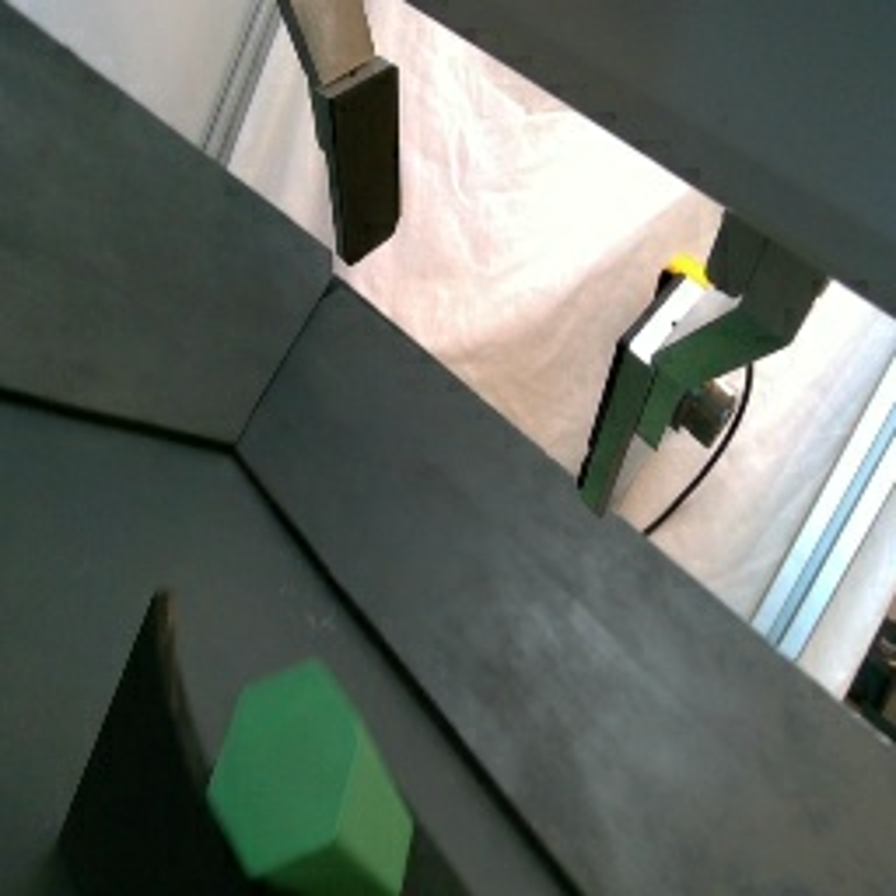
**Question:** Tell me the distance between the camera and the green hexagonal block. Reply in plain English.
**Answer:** Its depth is about 5.4 in.

